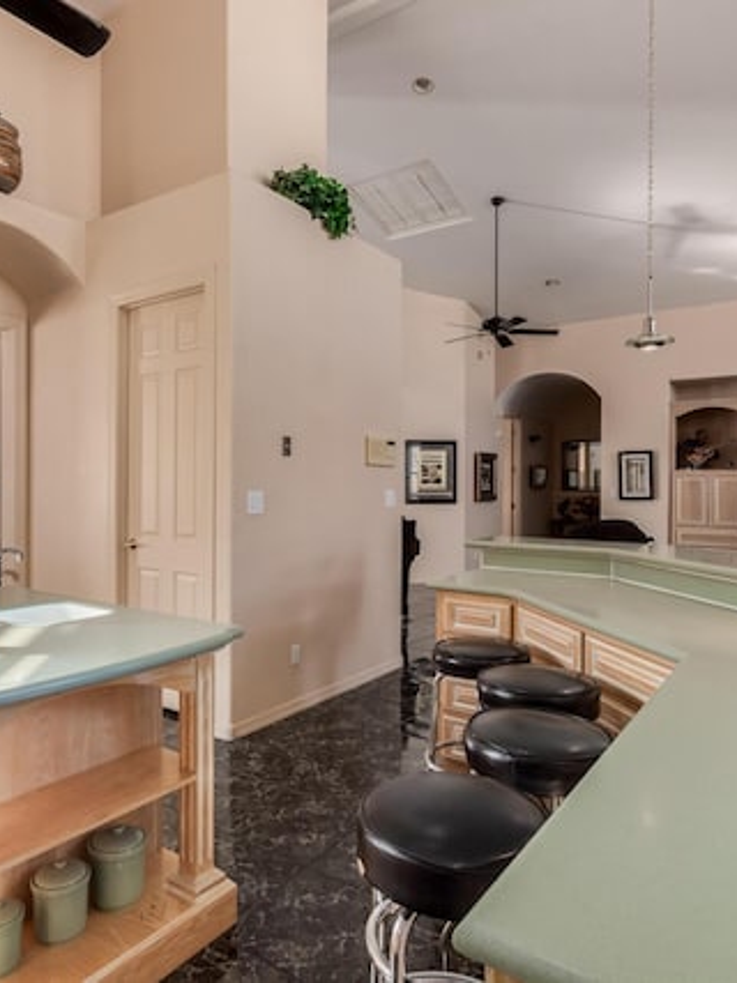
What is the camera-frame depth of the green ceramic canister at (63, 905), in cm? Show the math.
Edge pixels: (59, 857), (59, 945)
Real span parallel to the image plane ≈ 22.1 cm
Span in pixels = 945 - 857 = 88 px
Focal length ≈ 680 px
Distance = focal length × real span / span in pixels = 680 × 22.1 / 88 = 170.8 cm
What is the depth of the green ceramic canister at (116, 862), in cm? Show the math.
Edge pixels: (116, 824), (116, 911)
Real span parallel to the image plane ≈ 23.8 cm
Span in pixels = 911 - 824 = 87 px
Distance = focal length × real span / span in pixels = 680 × 23.8 / 87 = 186.0 cm
